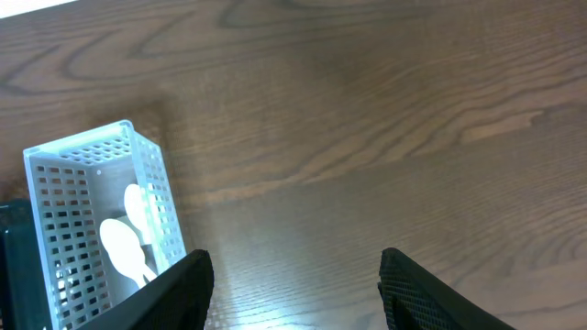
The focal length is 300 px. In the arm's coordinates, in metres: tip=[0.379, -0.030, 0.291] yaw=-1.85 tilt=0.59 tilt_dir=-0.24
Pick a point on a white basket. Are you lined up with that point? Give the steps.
White basket: pixel (83, 166)
Spot straight below the gripper: (297, 227)
Gap right in the image ≈ -0.284 m
Gap up in the image ≈ 0.077 m
Image right, in the arm's axes = (cos(yaw), sin(yaw)) = (cos(-1.85), sin(-1.85)) = (-0.276, -0.961)
Image up, in the arm's axes = (-sin(yaw), cos(yaw)) = (0.961, -0.276)
Move = gap right × image right + gap up × image up = -0.284 × (-0.276, -0.961) + 0.077 × (0.961, -0.276) = (0.152, 0.252) m
New position = tip + move = (0.379, -0.030) + (0.152, 0.252) = (0.531, 0.222) m
Length of the move = √(0.152² + 0.252²) = 0.294 m
Lined up (within 0.02 m)? 0.294 ≥ 0.02, so no
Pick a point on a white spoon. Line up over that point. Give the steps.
White spoon: pixel (119, 238)
Spot straight below the gripper: (297, 227)
Gap right in the image ≈ -0.225 m
Gap up in the image ≈ -0.016 m
Image right, in the arm's axes = (cos(yaw), sin(yaw)) = (cos(-1.85), sin(-1.85)) = (-0.276, -0.961)
Image up, in the arm's axes = (-sin(yaw), cos(yaw)) = (0.961, -0.276)
Move = gap right × image right + gap up × image up = -0.225 × (-0.276, -0.961) + (-0.016) × (0.961, -0.276) = (0.047, 0.221) m
New position = tip + move = (0.379, -0.030) + (0.047, 0.221) = (0.426, 0.191) m
Length of the move = √(0.047² + 0.221²) = 0.226 m
Lined up before moving (within 0.02 m)? 0.226 ≥ 0.02, so no
